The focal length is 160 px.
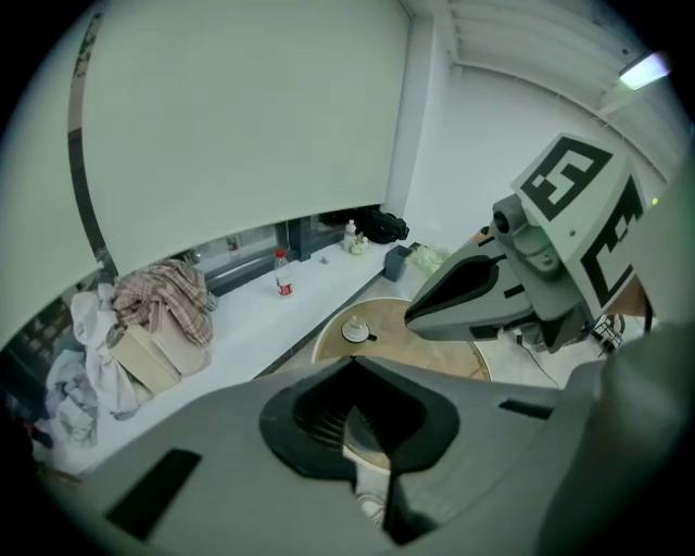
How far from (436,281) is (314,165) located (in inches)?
32.29

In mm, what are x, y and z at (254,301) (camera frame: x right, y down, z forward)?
(-427, 112, 680)

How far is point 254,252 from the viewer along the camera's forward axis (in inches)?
36.58

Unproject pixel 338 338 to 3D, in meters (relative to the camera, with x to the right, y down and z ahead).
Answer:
(-0.038, 0.219, 0.560)

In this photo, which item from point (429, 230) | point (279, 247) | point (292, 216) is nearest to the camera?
point (292, 216)

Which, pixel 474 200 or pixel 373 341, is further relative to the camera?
pixel 474 200

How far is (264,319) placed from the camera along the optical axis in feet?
2.019

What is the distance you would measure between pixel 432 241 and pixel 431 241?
1.7 cm

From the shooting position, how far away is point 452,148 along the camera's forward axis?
1641mm

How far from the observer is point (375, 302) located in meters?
0.702

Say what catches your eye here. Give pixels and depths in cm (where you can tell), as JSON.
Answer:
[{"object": "bottle", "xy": [283, 275], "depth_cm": 63.8}, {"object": "pale blind", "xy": [251, 121]}]

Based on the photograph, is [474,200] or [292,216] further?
[474,200]

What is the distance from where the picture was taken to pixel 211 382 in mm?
432

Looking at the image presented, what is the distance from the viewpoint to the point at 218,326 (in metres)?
0.538

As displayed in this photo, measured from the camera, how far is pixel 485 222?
1880 mm

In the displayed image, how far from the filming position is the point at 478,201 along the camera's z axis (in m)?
1.812

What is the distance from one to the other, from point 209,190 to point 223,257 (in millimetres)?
555

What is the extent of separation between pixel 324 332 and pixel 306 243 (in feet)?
1.978
